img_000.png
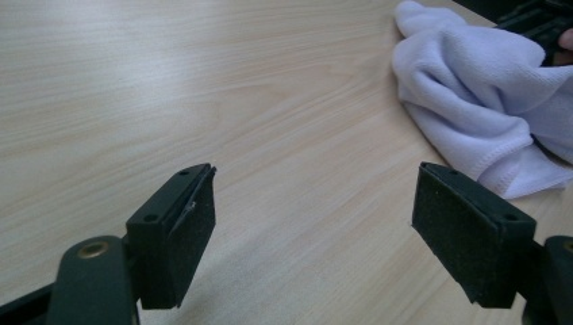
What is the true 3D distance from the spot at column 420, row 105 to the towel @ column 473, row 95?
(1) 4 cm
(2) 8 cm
1

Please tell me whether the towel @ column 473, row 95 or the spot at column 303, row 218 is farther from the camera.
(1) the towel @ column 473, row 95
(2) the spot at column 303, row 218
1

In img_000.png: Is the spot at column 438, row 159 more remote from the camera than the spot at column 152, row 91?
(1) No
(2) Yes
2

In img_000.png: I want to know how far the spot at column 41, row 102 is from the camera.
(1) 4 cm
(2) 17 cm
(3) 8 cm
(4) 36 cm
2

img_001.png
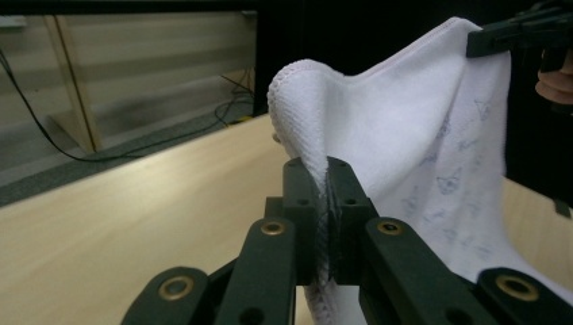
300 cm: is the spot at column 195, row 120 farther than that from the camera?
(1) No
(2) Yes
1

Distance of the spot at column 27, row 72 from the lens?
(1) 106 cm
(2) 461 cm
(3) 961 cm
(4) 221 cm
1

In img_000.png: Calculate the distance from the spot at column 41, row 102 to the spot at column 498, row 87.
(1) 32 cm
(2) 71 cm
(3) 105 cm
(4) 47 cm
1

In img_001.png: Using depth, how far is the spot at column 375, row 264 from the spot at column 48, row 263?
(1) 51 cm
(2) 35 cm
2

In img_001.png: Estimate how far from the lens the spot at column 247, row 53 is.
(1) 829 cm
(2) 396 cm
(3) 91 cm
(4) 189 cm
4

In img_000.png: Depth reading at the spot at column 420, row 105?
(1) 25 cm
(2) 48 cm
1

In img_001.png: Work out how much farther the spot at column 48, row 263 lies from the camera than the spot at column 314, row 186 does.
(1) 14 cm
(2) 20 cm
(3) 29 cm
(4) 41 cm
2

